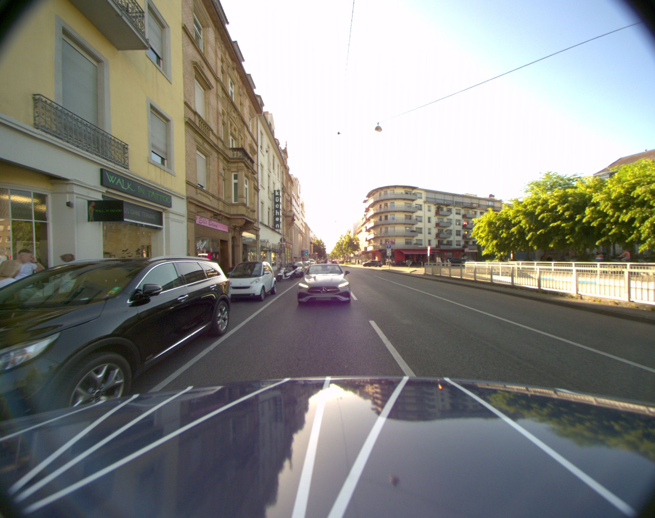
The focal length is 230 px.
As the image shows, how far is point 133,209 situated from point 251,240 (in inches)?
367

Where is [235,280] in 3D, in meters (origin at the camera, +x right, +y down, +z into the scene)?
(-3.58, 0.71, 8.82)

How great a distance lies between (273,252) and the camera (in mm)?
28068

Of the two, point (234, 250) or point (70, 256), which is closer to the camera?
point (70, 256)

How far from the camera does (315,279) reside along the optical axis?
828cm

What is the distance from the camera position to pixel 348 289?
26.2 feet

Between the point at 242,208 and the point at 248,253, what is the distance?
481 centimetres

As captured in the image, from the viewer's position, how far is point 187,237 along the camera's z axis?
11073mm

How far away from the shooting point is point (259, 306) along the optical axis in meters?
8.59

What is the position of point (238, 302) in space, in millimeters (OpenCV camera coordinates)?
(-3307, 1498, 8427)

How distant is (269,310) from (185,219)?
22.0ft

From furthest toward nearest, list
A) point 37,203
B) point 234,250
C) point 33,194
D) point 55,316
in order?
1. point 234,250
2. point 37,203
3. point 33,194
4. point 55,316

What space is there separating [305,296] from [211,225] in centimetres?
897

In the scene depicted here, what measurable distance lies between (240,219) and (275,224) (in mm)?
12560

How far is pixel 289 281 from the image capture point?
18.4 m

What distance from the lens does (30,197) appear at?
575 centimetres

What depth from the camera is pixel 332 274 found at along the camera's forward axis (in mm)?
10120

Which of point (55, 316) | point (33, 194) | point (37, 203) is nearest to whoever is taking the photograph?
point (55, 316)

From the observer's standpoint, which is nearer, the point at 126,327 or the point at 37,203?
the point at 126,327

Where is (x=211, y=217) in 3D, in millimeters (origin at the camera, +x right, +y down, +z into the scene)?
(-6828, -2574, 13332)

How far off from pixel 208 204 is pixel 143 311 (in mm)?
11807

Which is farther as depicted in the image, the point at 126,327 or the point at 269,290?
the point at 269,290

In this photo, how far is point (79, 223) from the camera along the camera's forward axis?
6.31m
